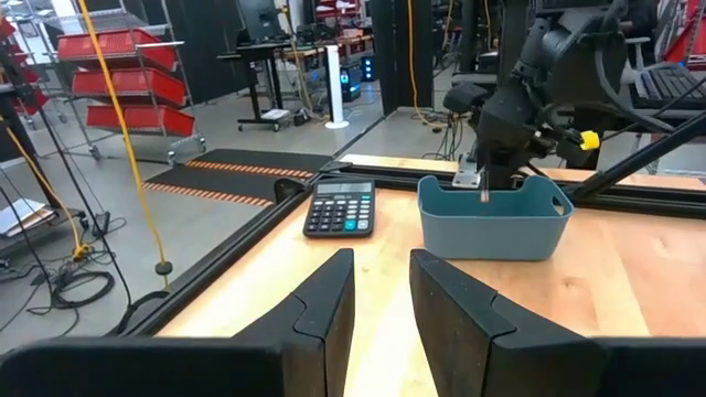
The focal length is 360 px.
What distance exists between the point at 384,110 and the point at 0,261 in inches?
158.29

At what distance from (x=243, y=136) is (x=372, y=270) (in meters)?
4.368

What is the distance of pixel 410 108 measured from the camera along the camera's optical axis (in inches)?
193.33

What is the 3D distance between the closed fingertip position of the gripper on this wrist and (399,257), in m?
0.435

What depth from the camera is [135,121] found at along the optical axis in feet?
11.811

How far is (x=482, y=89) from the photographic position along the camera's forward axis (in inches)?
18.38

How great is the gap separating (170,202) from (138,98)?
1427mm

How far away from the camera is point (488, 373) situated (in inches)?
2.49

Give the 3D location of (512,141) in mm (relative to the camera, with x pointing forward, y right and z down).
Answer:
(416, 183, -70)

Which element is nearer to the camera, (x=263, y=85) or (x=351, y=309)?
(x=351, y=309)

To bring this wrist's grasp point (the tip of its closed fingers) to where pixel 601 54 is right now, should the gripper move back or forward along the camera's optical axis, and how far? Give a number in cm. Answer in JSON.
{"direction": "forward", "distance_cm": 19.9}

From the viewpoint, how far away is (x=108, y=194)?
3184mm

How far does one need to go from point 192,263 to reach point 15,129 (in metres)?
1.546

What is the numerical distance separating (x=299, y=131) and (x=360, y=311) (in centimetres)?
421.9

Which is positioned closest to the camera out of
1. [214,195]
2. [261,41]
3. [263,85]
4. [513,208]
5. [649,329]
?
[649,329]

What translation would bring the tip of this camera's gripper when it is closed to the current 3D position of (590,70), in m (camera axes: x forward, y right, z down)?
(0.210, 0.202, -0.138)

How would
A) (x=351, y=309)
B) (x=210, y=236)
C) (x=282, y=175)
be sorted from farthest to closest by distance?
(x=282, y=175), (x=210, y=236), (x=351, y=309)

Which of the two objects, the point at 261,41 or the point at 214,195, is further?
the point at 261,41

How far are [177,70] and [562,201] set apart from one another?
426.9cm

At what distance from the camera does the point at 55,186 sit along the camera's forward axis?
10.288 feet

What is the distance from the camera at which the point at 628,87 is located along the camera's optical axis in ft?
3.260

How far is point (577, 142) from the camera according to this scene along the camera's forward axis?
399 millimetres

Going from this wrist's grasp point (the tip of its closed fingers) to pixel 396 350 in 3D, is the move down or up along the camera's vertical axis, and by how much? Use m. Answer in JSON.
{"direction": "down", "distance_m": 0.142}

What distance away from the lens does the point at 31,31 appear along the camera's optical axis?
3.955 metres

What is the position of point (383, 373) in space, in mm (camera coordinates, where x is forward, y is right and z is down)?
(362, 28, 174)

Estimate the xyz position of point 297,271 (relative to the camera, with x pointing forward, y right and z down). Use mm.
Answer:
(527, -87, 103)

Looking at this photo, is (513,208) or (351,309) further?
(513,208)
